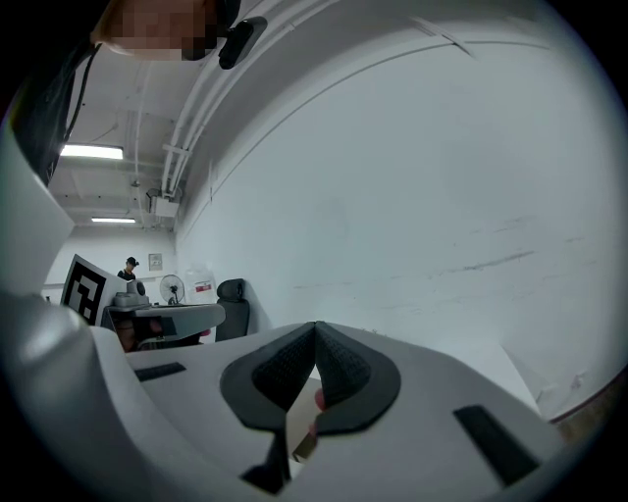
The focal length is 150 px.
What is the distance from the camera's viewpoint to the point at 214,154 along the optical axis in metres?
1.625

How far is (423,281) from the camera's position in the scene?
17.36 inches

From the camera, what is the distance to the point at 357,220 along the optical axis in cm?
57.7

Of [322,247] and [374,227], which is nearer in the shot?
[374,227]

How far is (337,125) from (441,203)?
0.608 metres

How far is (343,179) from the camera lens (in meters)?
0.606

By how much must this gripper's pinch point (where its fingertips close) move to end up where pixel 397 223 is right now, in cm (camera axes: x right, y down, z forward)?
(30.7, -15.2, 38.4)

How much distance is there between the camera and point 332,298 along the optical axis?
2.122ft

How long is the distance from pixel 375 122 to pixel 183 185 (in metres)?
3.996

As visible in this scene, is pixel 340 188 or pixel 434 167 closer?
pixel 434 167

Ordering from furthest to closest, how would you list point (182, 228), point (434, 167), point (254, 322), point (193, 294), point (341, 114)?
point (182, 228)
point (193, 294)
point (254, 322)
point (341, 114)
point (434, 167)

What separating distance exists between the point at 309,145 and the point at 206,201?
1.702 meters

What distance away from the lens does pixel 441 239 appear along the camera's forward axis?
40.7 centimetres

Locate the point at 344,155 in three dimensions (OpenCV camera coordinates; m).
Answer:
(0.136, -0.432, 0.598)

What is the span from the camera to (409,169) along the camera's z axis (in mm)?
453

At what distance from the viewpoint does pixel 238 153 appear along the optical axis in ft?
3.841

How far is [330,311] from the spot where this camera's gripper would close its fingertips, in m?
0.597

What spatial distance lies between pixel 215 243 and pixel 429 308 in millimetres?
1825

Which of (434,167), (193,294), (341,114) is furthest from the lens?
(193,294)

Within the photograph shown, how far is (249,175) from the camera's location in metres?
1.035

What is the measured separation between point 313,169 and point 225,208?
1049 millimetres

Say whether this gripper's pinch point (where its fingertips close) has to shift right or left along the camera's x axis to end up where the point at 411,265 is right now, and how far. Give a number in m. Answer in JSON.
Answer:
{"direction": "right", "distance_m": 0.346}

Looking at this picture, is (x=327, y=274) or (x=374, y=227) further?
(x=327, y=274)

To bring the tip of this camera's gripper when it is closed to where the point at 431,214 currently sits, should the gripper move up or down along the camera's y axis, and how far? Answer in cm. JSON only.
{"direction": "up", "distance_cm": 17.7}

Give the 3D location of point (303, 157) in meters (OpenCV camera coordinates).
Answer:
(-0.061, -0.510, 0.731)

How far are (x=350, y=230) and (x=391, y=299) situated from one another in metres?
0.312

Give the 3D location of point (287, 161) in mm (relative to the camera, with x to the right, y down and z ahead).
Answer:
(-168, -537, 805)
